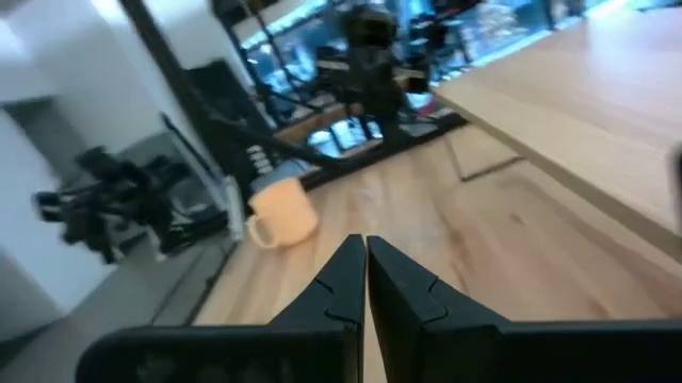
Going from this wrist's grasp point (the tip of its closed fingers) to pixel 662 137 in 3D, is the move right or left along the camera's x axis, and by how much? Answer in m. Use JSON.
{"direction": "right", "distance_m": 0.125}

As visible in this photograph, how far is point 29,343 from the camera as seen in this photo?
2728mm

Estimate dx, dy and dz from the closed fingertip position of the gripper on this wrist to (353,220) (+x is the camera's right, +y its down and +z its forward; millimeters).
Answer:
(11, 29, 443)

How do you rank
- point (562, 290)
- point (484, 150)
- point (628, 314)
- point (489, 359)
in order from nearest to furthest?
point (489, 359), point (628, 314), point (562, 290), point (484, 150)

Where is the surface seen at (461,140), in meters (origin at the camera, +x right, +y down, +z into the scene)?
(0.228, -0.094, 0.647)

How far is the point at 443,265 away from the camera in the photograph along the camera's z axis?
364 mm

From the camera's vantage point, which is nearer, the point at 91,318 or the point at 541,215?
the point at 541,215

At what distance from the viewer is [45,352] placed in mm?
2421

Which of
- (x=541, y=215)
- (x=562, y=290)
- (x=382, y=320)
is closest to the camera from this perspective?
(x=382, y=320)

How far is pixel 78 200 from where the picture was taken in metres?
0.676

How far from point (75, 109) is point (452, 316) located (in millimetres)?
4564

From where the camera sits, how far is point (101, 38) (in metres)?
3.349

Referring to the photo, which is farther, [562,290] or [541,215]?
[541,215]

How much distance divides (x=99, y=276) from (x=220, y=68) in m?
2.379

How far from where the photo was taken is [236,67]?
2906mm

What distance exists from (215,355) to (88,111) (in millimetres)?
4479

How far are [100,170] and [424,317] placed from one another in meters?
0.843

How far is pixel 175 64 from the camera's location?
709mm

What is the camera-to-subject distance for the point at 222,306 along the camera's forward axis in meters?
0.493

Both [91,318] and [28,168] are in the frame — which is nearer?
[91,318]

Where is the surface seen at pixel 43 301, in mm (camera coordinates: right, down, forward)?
(-2567, 960, 2967)

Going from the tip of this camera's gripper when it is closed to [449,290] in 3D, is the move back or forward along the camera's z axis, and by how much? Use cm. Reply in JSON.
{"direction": "back", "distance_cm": 3.8}

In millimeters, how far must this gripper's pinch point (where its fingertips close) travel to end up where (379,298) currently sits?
23

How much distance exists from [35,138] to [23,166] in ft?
1.123

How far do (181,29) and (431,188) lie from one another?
137.58 inches

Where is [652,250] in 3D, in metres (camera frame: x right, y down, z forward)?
(0.246, 0.047, 0.269)

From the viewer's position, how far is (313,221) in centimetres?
57.8
